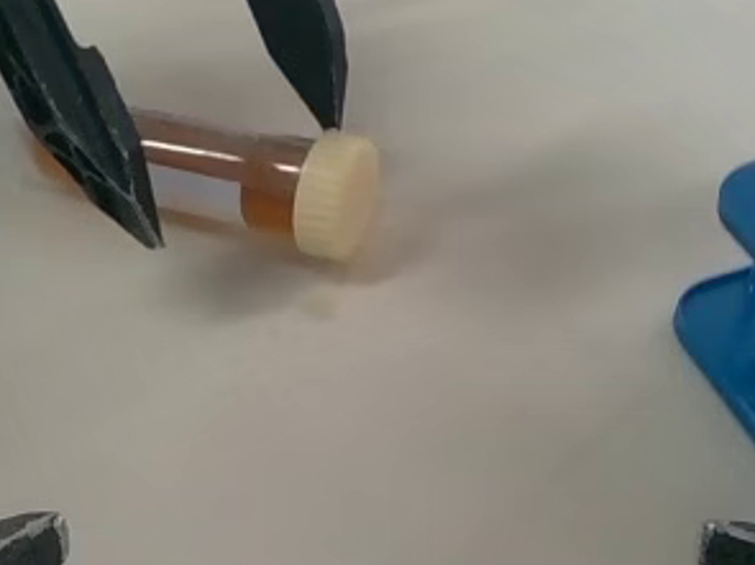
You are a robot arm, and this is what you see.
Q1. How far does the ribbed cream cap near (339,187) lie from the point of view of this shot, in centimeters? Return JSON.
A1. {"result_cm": 26.3}

